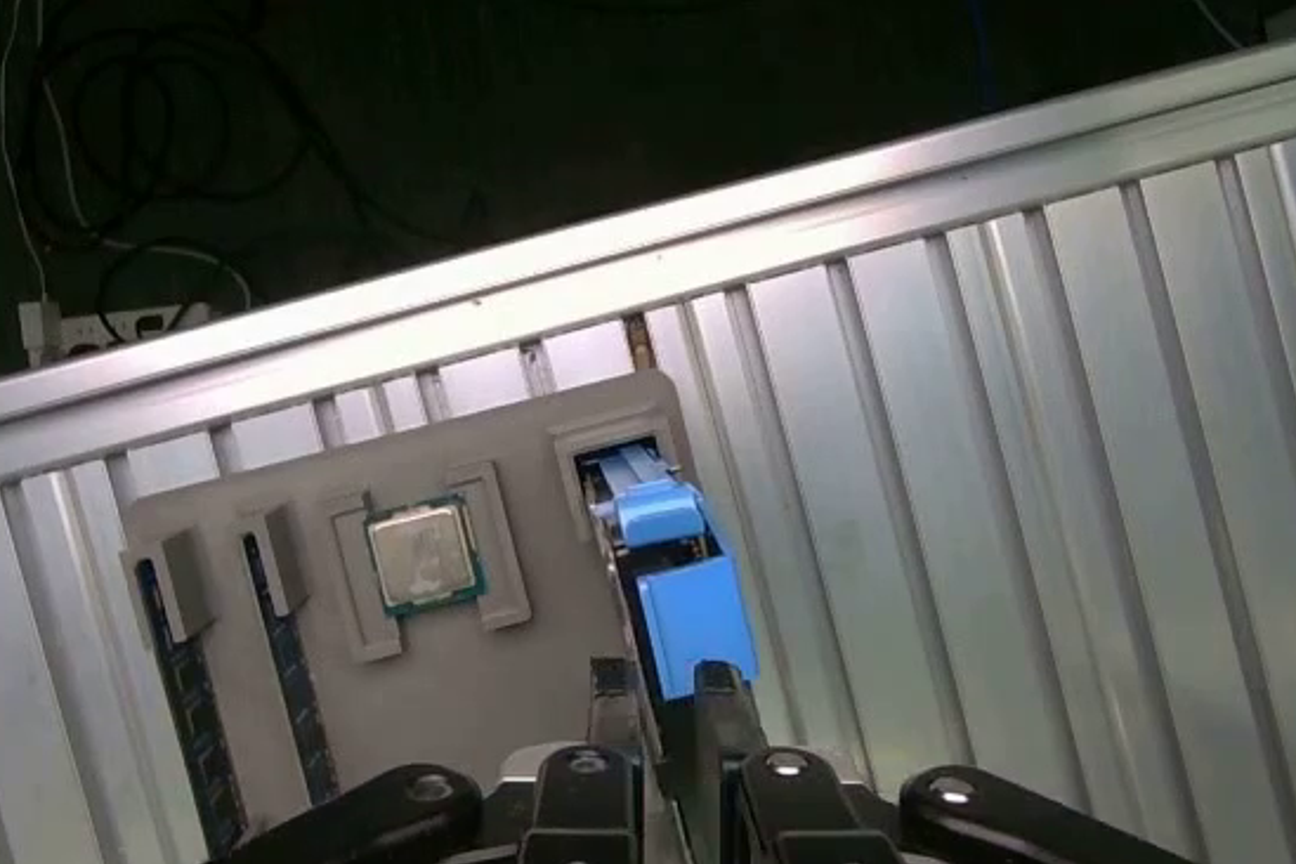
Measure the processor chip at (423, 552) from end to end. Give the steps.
Physical size ≈ 3.5 cm
Endpoints: (413, 508), (436, 603)
Size in pixels = √((436 - 413)² + (603 - 508)²) = 98 px
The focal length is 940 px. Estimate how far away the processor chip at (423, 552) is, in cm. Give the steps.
Depth = focal length × physical size / size in pixels = 940 × 3.5 / 98 = 33.6 cm
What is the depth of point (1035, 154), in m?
0.358
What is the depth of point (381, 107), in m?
1.173
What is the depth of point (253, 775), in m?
0.338
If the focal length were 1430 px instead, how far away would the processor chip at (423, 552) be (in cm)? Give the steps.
Depth = focal length × physical size / size in pixels = 1430 × 3.5 / 98 = 51.1 cm
